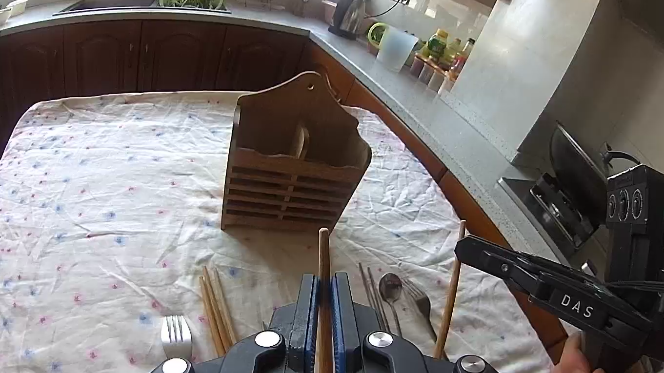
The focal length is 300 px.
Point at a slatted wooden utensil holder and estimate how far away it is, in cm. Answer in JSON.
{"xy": [299, 157], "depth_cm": 29.8}
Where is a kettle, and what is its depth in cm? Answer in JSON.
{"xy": [350, 8], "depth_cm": 119.1}
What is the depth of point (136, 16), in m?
0.82
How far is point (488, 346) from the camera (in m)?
0.34
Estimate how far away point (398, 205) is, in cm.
50.0
